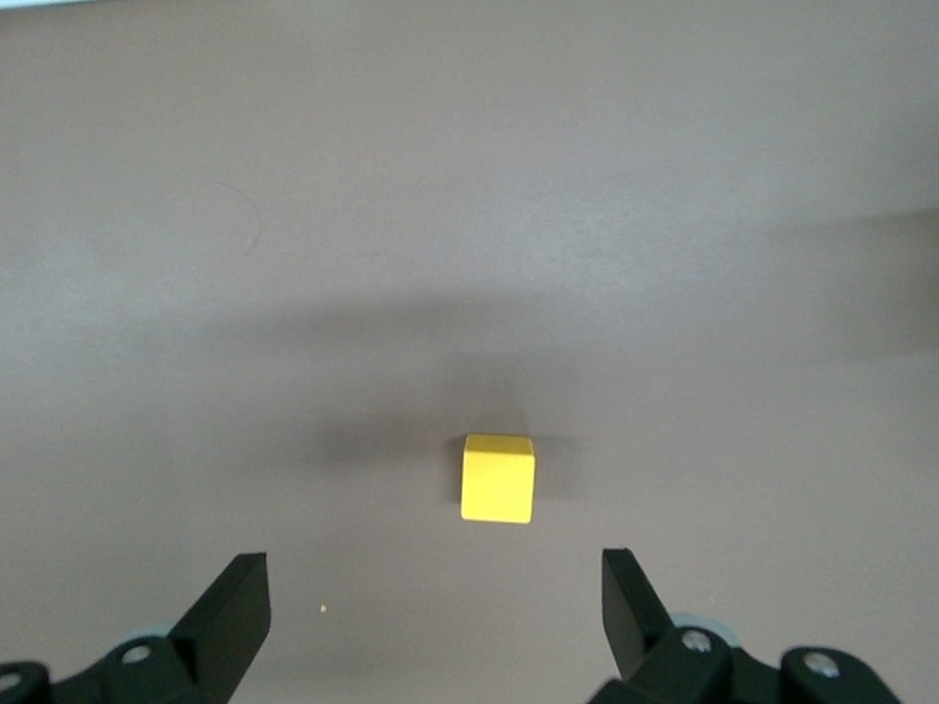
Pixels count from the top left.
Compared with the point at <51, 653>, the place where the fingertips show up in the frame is higher.
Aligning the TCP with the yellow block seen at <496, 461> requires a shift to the right.
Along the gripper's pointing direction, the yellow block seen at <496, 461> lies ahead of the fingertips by 226 millimetres.
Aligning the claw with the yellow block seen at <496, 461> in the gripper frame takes 29 millimetres right and 41 millimetres down.
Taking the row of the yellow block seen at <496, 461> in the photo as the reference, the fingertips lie below it.
